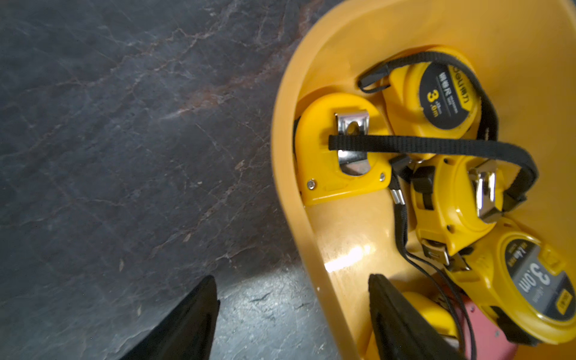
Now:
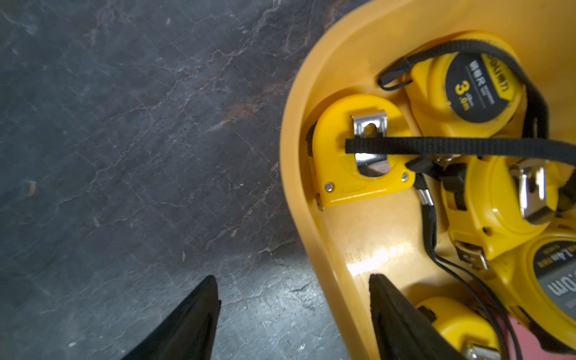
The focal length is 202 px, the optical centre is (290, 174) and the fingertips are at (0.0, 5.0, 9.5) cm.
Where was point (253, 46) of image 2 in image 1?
[221, 31]
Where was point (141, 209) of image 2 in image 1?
[66, 207]
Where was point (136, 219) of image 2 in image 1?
[58, 220]
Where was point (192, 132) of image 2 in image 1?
[141, 118]
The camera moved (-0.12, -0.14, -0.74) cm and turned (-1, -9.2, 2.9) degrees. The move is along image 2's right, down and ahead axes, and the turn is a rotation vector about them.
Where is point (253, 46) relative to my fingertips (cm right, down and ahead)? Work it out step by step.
Match in image 1: (221, 31)
Lens distortion: small
Without the rotation = (221, 31) rotated by (1, 9.2, -2.9) degrees = (248, 35)
Disparity in y = 35 − 46 = -11 px
Pixels from centre = 35 − 174 = -139 px
Depth = (focal length × move down − pixels from centre × move ahead) / disparity = (202 × (-0.14) − (-139) × (-0.74)) / (-11) = (-28.28 − 102.86) / (-11) = -131.14 / (-11) = 11.9 cm
Right of the camera ≈ -2.2 cm
Down from the camera ≈ -7.1 cm
Offset = (right, down, depth) − fingertips = (-2.2, -7.1, 11.9) − (0.0, 5.0, 9.5) = (-2.2, -12.1, 2.4) cm
If I closed now, would that point be between the fingertips? no
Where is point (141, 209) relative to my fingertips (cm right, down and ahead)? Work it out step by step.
Match in image 1: (66, 207)
Lens distortion: small
Without the rotation = (66, 207) rotated by (1, 9.2, -2.9) degrees = (130, 208)
Disparity in x = 130 − 141 = -11 px
Pixels from centre = 130 − 290 = -160 px
Depth = (focal length × move right − pixels from centre × move ahead) / disparity = (202 × (-0.12) − (-160) × (-0.74)) / (-11) = (-24.24 − 118.4) / (-11) = -142.64 / (-11) = 13.0 cm
Right of the camera ≈ -9.7 cm
Down from the camera ≈ 2.1 cm
Offset = (right, down, depth) − fingertips = (-9.7, 2.1, 13.0) − (0.0, 5.0, 9.5) = (-9.7, -2.9, 3.5) cm
If I closed now, would that point be between the fingertips? no
